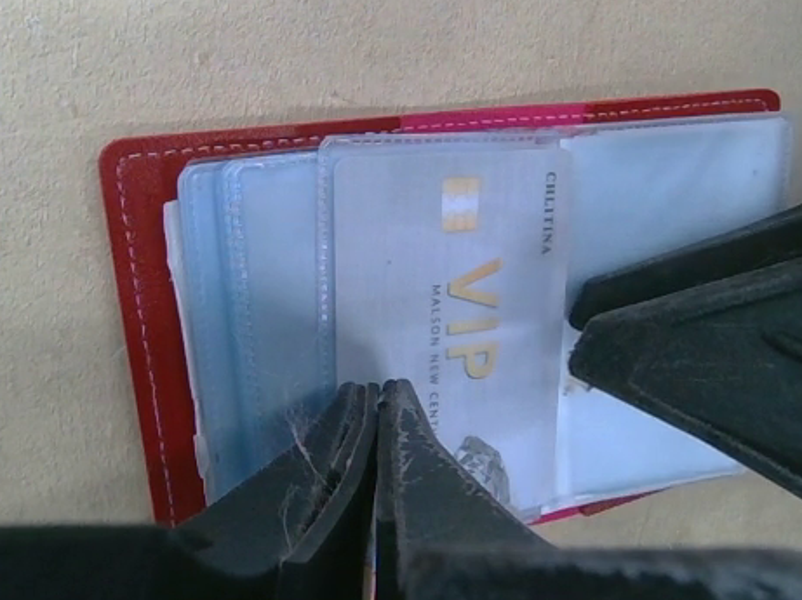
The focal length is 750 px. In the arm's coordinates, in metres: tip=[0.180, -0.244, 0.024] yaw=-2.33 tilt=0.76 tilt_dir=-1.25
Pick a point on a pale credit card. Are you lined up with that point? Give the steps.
Pale credit card: at (460, 315)
Where the gripper would land if it went straight down: (349, 374)
Gap right in the image ≈ 0.019 m
Gap up in the image ≈ 0.014 m
Image right, in the arm's axes = (cos(yaw), sin(yaw)) = (cos(-2.33), sin(-2.33)) = (-0.688, -0.725)
Image up, in the arm's axes = (-sin(yaw), cos(yaw)) = (0.725, -0.688)
Move = gap right × image right + gap up × image up = 0.019 × (-0.688, -0.725) + 0.014 × (0.725, -0.688) = (-0.003, -0.023) m
New position = tip + move = (0.180, -0.244) + (-0.003, -0.023) = (0.177, -0.267) m
Distance to move = √((-0.003)² + (-0.023)²) = 0.023 m
Lined up (within 0.02 m)? 0.023 ≥ 0.02, so no
